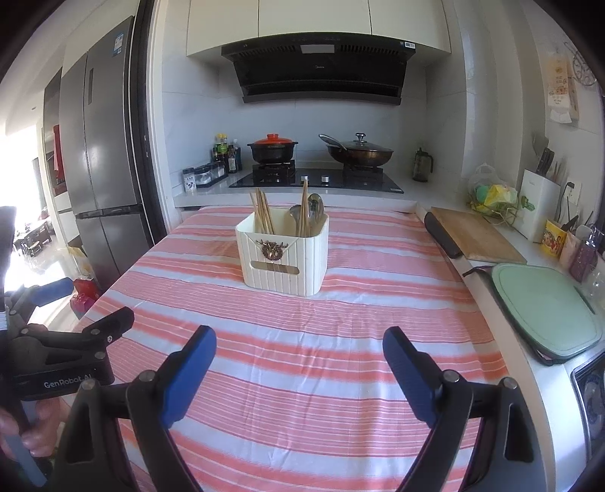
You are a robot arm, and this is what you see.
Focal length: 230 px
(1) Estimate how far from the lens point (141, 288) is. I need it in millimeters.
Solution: ~456 mm.
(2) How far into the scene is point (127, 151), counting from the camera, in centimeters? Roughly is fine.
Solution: ~75 cm.
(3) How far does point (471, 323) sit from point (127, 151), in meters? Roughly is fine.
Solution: ~1.33 m.
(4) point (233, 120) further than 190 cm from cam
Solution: Nope.
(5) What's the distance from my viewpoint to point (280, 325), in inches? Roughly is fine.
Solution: ~15 in.
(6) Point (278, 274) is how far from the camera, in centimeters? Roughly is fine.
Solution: ~43 cm.
